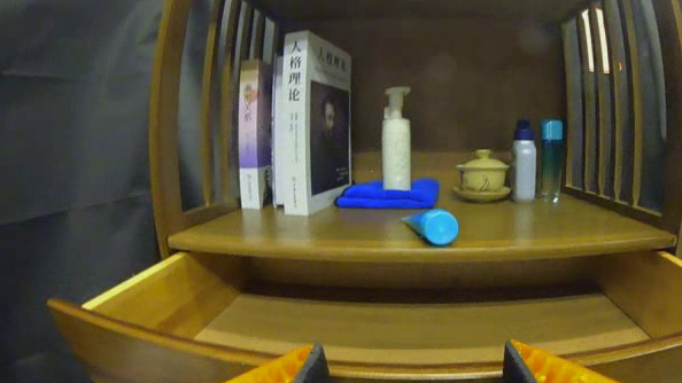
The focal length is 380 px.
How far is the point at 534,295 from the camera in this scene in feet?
1.361

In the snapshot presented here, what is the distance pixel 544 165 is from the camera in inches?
20.60

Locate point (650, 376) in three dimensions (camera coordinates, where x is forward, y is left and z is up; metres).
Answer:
(0.132, -0.167, -0.124)

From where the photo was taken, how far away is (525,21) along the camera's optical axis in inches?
22.40

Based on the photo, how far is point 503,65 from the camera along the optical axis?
60.0cm

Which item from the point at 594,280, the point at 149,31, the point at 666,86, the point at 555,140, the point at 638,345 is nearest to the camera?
the point at 638,345

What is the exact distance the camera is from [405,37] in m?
0.628

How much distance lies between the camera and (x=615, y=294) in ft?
1.142

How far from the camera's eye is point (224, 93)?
0.494 m

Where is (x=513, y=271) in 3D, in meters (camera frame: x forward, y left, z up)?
(0.450, -0.225, -0.123)

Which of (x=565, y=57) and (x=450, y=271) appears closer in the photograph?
(x=450, y=271)

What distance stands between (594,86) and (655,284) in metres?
0.369

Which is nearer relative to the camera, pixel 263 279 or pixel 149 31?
pixel 263 279

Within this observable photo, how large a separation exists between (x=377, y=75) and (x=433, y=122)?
0.467 feet

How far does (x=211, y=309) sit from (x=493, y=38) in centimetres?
67.1

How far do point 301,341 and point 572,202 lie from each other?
17.73 inches

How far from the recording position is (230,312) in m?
0.437

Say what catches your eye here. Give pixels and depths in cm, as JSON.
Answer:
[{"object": "drawer", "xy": [419, 337], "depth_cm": 35.7}, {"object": "countertop", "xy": [563, 227], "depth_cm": 35.4}, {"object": "wooden cabinet", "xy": [419, 106], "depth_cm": 64.5}, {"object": "blue tube", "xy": [433, 227], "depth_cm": 32.4}, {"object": "folded blue cloth", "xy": [387, 195], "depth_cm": 52.0}]
